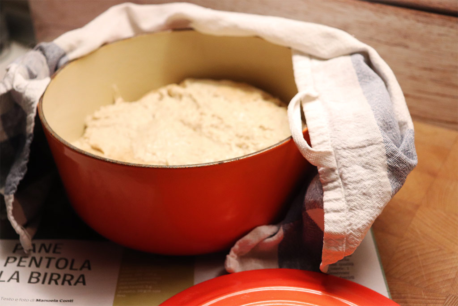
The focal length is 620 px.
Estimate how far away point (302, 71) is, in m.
0.57
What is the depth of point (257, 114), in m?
0.62
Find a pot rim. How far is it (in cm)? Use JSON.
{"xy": [142, 165], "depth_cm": 48.4}
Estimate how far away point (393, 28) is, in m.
0.63
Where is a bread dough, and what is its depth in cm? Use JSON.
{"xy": [188, 125], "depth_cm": 61.1}
